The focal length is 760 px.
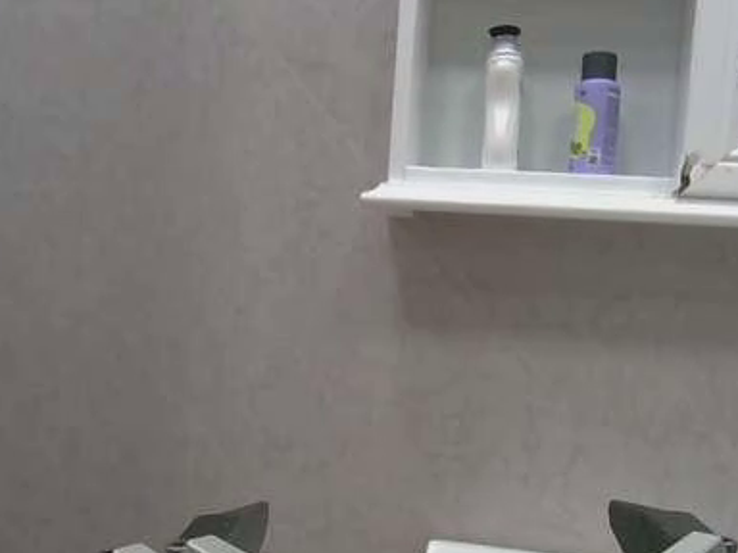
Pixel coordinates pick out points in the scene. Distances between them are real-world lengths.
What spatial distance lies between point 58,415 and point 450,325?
513 millimetres

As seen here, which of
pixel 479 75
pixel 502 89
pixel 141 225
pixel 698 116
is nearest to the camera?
pixel 698 116

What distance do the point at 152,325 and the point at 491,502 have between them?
1.498 feet

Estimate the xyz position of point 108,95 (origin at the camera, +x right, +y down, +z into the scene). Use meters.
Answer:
(-0.314, -0.218, 0.947)

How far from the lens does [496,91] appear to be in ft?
2.51

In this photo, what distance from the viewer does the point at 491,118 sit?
2.508 feet

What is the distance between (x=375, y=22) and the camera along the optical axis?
0.87m

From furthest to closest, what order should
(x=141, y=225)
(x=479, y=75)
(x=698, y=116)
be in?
(x=141, y=225) > (x=479, y=75) > (x=698, y=116)

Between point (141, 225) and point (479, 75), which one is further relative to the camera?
point (141, 225)

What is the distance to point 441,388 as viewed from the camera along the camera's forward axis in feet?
2.77

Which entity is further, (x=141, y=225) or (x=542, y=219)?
(x=141, y=225)

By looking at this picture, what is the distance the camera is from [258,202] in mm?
900

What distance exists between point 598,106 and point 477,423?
0.36 meters

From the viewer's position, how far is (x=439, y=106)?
0.84 m

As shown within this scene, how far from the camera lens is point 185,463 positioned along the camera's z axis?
3.019 feet

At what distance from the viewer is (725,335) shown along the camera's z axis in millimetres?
775

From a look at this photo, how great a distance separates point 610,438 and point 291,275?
15.92 inches

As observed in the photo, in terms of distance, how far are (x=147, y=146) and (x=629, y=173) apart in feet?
1.84

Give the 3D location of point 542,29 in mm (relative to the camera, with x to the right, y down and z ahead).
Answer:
(185, -262, 821)

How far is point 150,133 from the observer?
3.063 ft

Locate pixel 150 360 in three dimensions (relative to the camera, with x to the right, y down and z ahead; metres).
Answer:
(-0.267, 0.103, 0.931)

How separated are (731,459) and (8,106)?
3.116ft

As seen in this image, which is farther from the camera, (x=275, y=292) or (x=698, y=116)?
(x=275, y=292)
